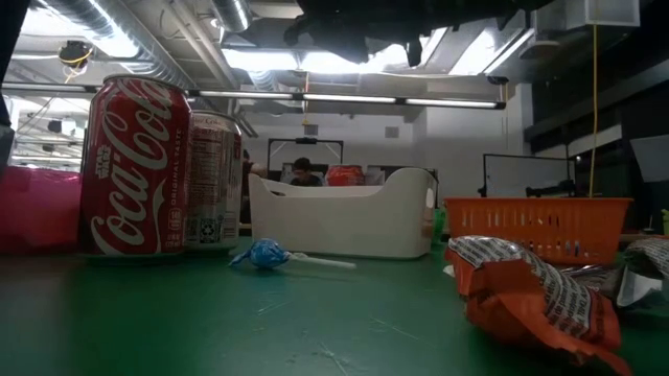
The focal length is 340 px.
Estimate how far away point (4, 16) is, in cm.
38.8
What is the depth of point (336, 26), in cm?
49.5
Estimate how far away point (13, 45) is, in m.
0.41
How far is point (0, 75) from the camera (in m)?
0.40
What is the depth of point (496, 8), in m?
0.48
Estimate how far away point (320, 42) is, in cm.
48.7
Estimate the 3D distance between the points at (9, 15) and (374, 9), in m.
0.42
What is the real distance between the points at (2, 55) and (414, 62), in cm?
54.4
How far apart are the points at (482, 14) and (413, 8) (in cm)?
10.3
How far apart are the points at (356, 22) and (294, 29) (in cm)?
12.3
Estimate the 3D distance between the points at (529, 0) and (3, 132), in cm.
69.6
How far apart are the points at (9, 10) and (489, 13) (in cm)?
60.5
